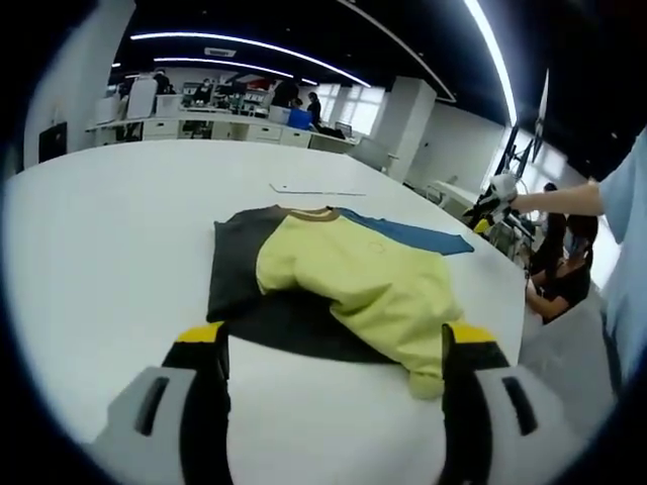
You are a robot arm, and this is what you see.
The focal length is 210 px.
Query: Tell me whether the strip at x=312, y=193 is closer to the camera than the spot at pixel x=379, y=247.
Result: No.
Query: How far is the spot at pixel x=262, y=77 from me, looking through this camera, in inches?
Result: ~184.8 inches.
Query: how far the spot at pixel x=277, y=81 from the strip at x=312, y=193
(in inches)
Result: ~258.8 inches.
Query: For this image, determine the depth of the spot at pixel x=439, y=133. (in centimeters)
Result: ~413.9 centimeters.
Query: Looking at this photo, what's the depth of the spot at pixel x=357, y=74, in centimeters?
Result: ~427.3 centimeters.
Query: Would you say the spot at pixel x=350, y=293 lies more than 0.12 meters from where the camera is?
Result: Yes.
